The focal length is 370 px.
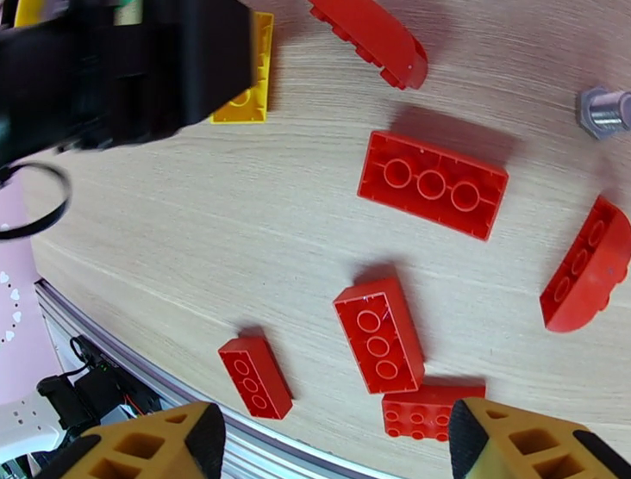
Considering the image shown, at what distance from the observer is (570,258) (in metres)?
0.144

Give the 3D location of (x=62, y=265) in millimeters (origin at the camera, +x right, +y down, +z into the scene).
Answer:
(-363, 36, 417)

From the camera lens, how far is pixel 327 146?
191 millimetres

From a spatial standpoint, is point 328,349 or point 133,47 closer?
point 133,47

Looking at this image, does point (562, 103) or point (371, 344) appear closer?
point (562, 103)

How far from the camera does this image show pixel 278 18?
0.588 ft

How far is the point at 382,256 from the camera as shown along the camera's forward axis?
0.196 m

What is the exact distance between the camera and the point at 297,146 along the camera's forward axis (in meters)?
0.199

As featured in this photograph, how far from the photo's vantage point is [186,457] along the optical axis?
66 millimetres

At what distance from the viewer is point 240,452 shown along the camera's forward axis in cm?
33.7

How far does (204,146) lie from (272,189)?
0.199ft

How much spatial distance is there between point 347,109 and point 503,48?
87 millimetres

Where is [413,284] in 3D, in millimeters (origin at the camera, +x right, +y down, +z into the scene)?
(53, 25, 192)

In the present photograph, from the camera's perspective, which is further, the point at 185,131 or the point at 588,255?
the point at 185,131

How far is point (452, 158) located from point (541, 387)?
14.9 centimetres

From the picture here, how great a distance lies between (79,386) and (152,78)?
1.441ft

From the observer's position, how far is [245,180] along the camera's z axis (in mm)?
222
